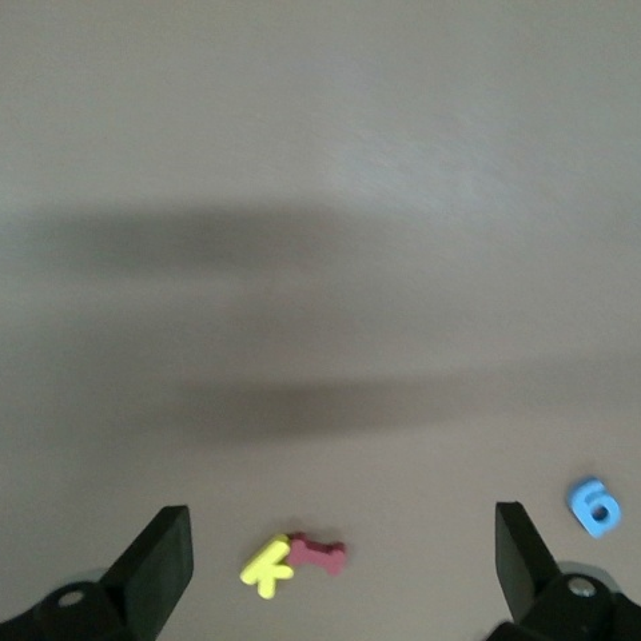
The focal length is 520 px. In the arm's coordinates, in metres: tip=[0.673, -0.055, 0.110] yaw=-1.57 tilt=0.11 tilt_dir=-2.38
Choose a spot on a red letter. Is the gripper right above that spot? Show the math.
Red letter: pixel (318, 552)
Going straight down, the gripper lands at: (339, 394)
Gap right in the picture: about -0.014 m
Gap up in the picture: about -0.090 m
Picture right, in the arm's axes = (cos(yaw), sin(yaw)) = (cos(-1.57), sin(-1.57)) = (0.001, -1.000)
Picture up, in the arm's axes = (-sin(yaw), cos(yaw)) = (1.000, 0.001)
Move = gap right * picture right + gap up * picture up = -0.014 * (0.001, -1.000) + (-0.090) * (1.000, 0.001) = (-0.090, 0.014) m
Target = tip + move = (0.673, -0.055) + (-0.090, 0.014) = (0.583, -0.041) m
Length of the move = sqrt((-0.090)^2 + 0.014^2) = 0.091 m
Lined up (within 0.02 m)? 0.091 >= 0.02, so no
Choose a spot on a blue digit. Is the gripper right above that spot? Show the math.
Blue digit: pixel (596, 508)
Going straight down, the gripper lands at: (339, 394)
Gap right in the picture: about 0.148 m
Gap up in the picture: about -0.075 m
Picture right, in the arm's axes = (cos(yaw), sin(yaw)) = (cos(-1.57), sin(-1.57)) = (0.001, -1.000)
Picture up, in the arm's axes = (-sin(yaw), cos(yaw)) = (1.000, 0.001)
Move = gap right * picture right + gap up * picture up = 0.148 * (0.001, -1.000) + (-0.075) * (1.000, 0.001) = (-0.075, -0.148) m
Target = tip + move = (0.673, -0.055) + (-0.075, -0.148) = (0.598, -0.203) m
Length of the move = sqrt((-0.075)^2 + (-0.148)^2) = 0.166 m
Lined up (within 0.02 m)? 0.166 >= 0.02, so no
